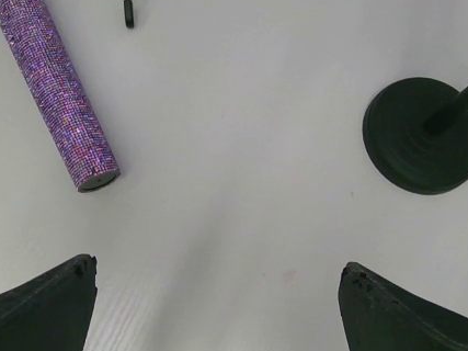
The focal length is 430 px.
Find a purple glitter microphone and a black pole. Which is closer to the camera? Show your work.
Purple glitter microphone: pixel (18, 3), depth ~ 33.5 cm
Black pole: pixel (422, 125), depth ~ 37.4 cm
Compare the depths: 33.5 < 37.4
Closer to the camera: purple glitter microphone
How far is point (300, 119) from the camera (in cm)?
38.1
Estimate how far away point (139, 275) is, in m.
0.334
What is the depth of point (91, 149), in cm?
32.1
